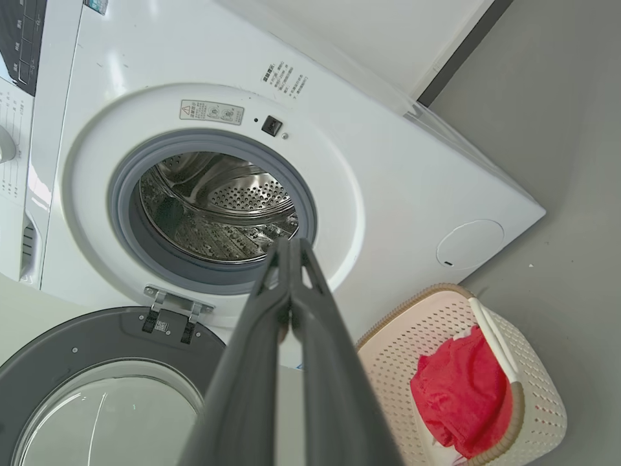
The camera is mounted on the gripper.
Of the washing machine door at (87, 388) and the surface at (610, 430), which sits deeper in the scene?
washing machine door at (87, 388)
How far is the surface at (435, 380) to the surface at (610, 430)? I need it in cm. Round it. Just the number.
22
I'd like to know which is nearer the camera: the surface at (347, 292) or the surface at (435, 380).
surface at (435, 380)
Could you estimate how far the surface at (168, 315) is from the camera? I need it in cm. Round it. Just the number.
61
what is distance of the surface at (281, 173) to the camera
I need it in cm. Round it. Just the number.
48
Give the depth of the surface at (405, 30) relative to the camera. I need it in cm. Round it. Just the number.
87
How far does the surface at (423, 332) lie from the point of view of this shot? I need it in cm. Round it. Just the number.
61
